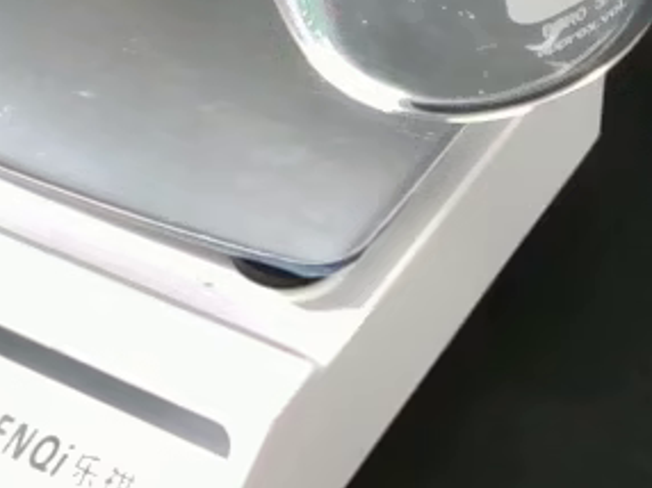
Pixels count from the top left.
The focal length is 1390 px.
Please compute the straight-line distance between the electronic balance at pixel (69, 404) and pixel (434, 420).
(1) 72 mm
(2) 50 mm
(3) 102 mm
(4) 35 mm
3
From this vantage point, how far off is the electronic balance at pixel (69, 404)?
(1) 158 mm
(2) 297 mm
2
More than 200 mm between the camera and pixel (67, 12)?
(1) Yes
(2) No
1
Pixel (83, 87) to pixel (51, 62), how far?
(1) 138 mm
(2) 14 mm
(3) 64 mm
(4) 29 mm
2
Find the distance between pixel (51, 62) and the camera.
(1) 349 mm
(2) 686 mm
(3) 178 mm
(4) 91 mm
1
So how far is pixel (210, 423) from pixel (67, 12)?
(1) 239 mm
(2) 73 mm
(3) 40 mm
(4) 132 mm
4
